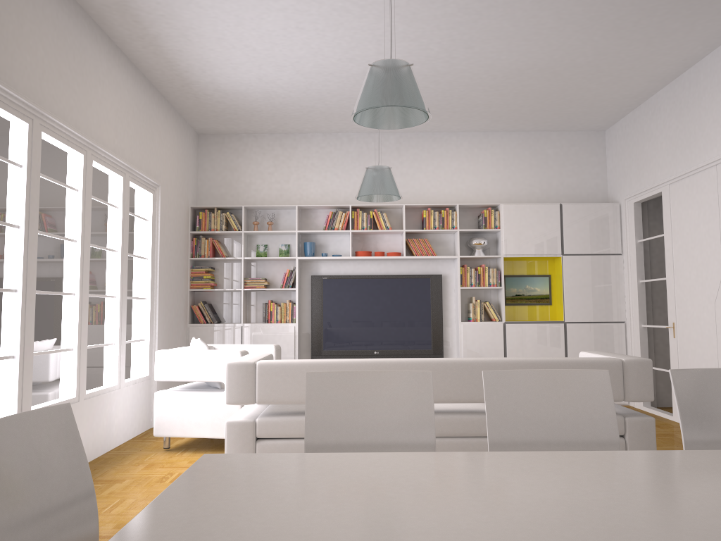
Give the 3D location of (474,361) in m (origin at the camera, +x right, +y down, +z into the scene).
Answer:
(0.70, 0.63, 3.82)

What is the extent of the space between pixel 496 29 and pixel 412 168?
3077 mm

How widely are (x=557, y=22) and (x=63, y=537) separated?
5043 mm

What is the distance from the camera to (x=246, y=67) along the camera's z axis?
600 centimetres

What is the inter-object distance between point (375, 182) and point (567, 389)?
3.85 meters

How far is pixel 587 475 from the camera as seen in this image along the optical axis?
1.62 m

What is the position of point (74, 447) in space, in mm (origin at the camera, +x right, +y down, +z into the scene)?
(-705, 470, 1542)

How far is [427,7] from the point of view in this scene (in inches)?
191

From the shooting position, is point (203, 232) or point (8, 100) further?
point (203, 232)

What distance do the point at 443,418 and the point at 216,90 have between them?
4.44m

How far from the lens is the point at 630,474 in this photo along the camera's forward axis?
1628 millimetres

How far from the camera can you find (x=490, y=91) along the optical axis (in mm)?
6726

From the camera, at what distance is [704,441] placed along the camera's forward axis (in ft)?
7.39

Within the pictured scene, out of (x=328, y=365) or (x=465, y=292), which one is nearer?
(x=328, y=365)

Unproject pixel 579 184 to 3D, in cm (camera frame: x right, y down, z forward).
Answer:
(287, -96, 817)

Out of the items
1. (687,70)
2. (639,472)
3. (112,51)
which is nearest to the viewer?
(639,472)

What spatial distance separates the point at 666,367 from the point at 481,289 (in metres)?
2.34

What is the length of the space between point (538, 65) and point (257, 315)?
14.5ft

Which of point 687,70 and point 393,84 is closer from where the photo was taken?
point 393,84

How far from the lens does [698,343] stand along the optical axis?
6.00 metres

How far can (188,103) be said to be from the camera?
7.01 metres

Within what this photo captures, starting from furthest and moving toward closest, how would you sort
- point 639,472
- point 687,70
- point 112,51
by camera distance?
point 687,70 > point 112,51 > point 639,472

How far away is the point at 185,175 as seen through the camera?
25.0 ft
